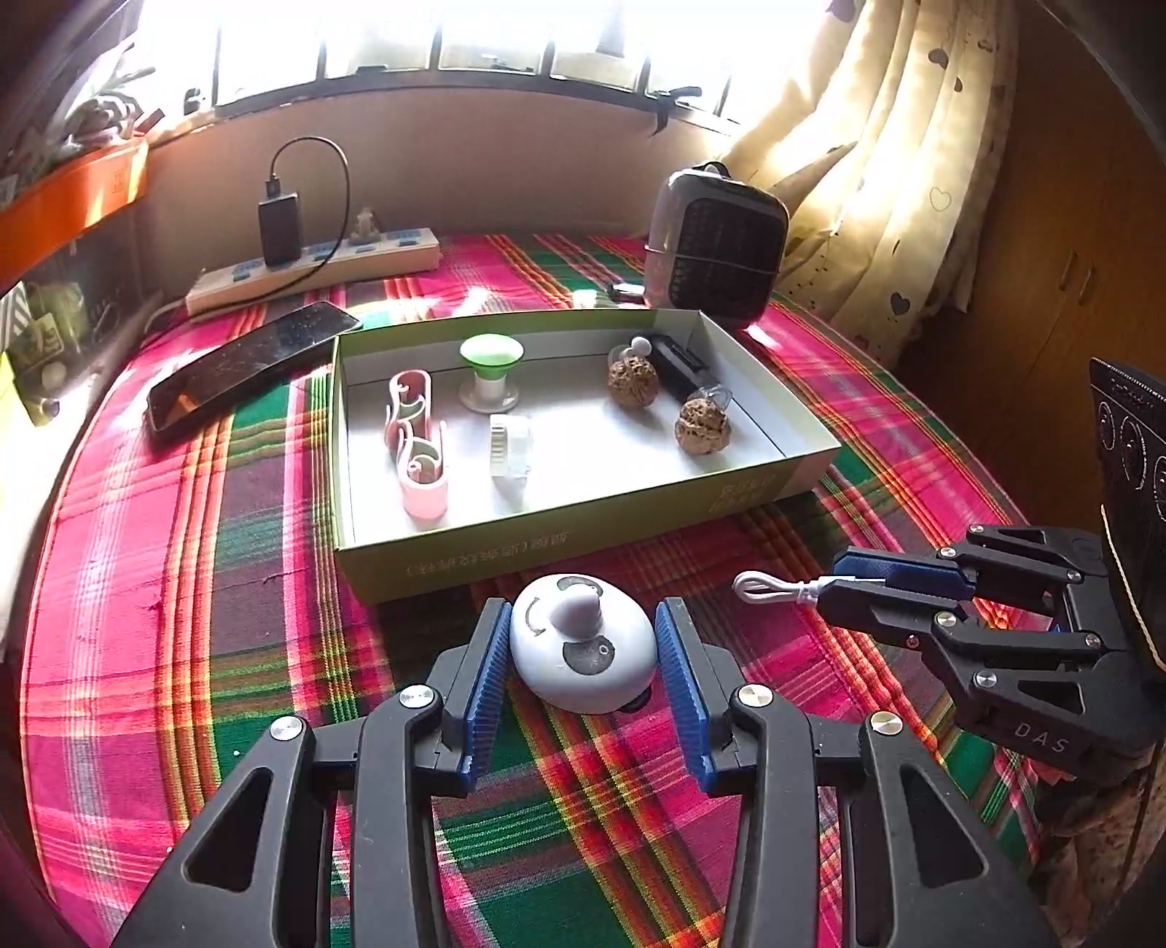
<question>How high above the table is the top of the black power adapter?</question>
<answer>9.1 centimetres</answer>
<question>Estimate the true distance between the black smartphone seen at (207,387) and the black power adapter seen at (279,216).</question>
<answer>20.0 centimetres</answer>
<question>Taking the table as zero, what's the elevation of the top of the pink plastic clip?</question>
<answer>2.1 centimetres</answer>
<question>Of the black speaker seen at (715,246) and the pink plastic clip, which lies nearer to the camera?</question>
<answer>the pink plastic clip</answer>
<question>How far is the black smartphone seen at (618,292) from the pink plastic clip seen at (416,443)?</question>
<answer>26.2 centimetres</answer>
